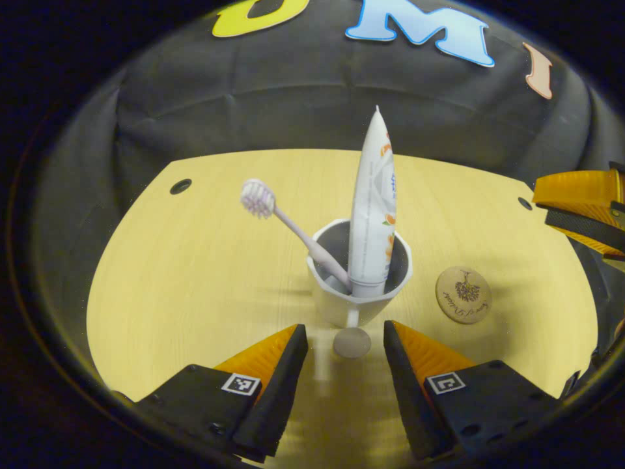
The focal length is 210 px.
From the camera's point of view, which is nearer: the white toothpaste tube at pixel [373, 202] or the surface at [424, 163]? The white toothpaste tube at pixel [373, 202]
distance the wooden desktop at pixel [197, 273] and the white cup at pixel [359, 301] 23.1 centimeters
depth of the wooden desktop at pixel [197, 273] 25.5 centimeters
